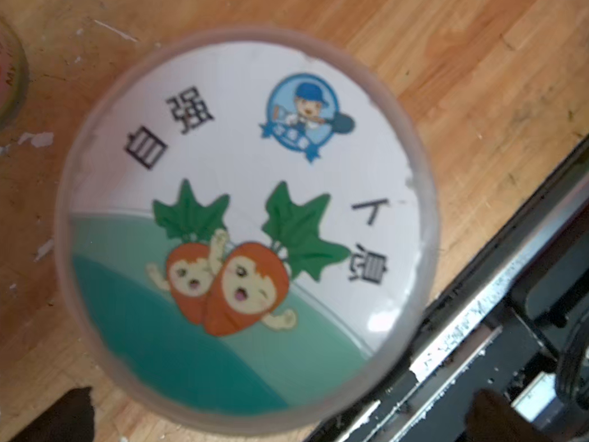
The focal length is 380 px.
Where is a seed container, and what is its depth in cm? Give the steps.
Pixel: (247, 230)
Edges: (247, 29), (247, 435)
Size in the image = 435 − 29 = 406 px
Physical size ≈ 8.2 cm
Depth = focal length × physical size ÷ size in the image = 380 × 8.2 ÷ 406 = 7.7 cm
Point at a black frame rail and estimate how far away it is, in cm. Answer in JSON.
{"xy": [576, 228], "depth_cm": 17.2}
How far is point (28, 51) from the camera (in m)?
0.162
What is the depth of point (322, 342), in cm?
8.1
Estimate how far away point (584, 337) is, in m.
0.156
